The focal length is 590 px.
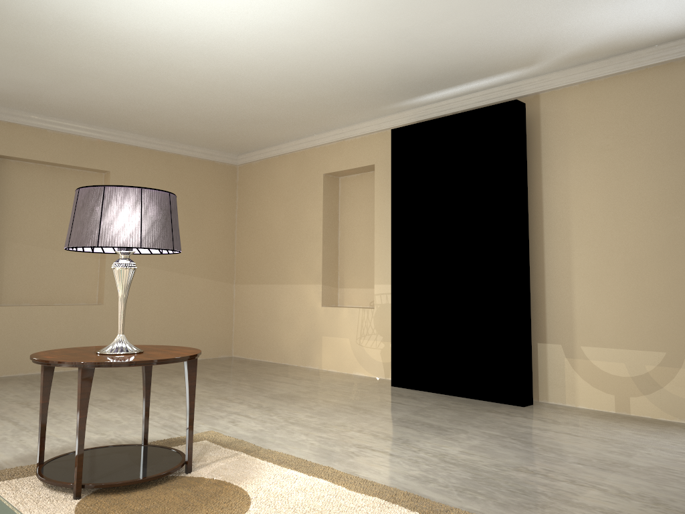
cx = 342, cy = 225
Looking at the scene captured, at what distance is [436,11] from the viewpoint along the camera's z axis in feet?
11.1

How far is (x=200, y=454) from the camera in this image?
2.74 m

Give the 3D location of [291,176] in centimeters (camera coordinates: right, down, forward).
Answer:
(-55, -52, 636)

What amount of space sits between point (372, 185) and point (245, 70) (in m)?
1.95

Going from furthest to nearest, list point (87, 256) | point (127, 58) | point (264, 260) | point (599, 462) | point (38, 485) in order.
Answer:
point (264, 260) > point (87, 256) > point (127, 58) > point (599, 462) > point (38, 485)

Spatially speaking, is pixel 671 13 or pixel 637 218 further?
pixel 637 218

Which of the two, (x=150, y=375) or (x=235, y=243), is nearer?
(x=150, y=375)

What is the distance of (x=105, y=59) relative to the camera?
416 centimetres

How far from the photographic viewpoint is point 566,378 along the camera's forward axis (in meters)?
4.08

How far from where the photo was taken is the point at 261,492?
88.3 inches

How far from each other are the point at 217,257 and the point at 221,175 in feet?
3.13

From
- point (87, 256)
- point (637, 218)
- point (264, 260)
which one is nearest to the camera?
point (637, 218)

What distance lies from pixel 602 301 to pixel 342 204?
2853mm

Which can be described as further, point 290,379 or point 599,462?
point 290,379

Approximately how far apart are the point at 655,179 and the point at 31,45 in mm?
4165

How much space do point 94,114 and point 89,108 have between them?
0.68 feet

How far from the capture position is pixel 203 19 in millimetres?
3522

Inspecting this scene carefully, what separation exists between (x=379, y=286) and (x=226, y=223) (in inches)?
93.2

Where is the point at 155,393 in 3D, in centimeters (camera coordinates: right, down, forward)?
(-139, 125, 442)

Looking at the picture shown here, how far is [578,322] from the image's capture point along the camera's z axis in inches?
160

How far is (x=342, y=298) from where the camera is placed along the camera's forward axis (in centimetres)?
600

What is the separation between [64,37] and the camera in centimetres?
379

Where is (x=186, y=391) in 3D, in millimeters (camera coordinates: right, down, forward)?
(-657, 703, 2501)
